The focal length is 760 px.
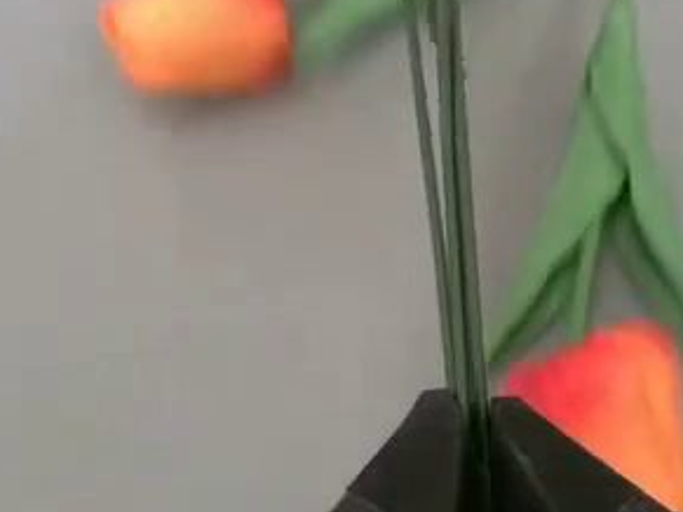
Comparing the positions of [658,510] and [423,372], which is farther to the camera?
[423,372]

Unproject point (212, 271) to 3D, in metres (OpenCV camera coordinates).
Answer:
(-0.030, 0.004, 0.182)

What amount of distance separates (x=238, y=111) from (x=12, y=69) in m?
0.062

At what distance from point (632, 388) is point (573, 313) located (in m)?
0.040

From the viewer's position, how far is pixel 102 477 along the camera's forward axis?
0.523 ft

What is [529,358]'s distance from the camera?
0.168 m

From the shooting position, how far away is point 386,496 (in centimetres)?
7.3

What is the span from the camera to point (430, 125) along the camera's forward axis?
0.652 feet

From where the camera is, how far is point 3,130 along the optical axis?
0.668 ft

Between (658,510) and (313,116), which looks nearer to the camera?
(658,510)

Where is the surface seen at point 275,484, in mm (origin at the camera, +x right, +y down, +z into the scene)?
(-13, 48, 157)

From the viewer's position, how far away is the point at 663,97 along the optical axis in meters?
0.204

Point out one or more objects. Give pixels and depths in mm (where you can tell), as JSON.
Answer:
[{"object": "orange tulip bud", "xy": [609, 412], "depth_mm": 130}, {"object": "thin green stem", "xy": [458, 226]}]

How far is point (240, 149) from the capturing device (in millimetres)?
199

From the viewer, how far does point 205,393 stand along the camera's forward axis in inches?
6.60

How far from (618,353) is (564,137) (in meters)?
0.080

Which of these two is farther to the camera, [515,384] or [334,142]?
[334,142]

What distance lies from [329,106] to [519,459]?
0.140 m
